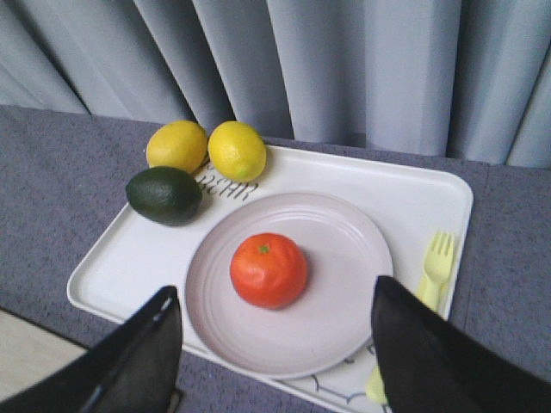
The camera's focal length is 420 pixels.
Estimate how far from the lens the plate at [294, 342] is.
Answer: roughly 37.7 cm
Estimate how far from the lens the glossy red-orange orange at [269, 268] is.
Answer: roughly 36.3 cm
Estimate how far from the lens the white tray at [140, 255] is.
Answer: roughly 48.3 cm
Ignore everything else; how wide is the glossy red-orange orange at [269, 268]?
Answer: roughly 6.9 cm
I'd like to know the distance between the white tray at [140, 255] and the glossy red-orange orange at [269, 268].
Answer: roughly 19.2 cm
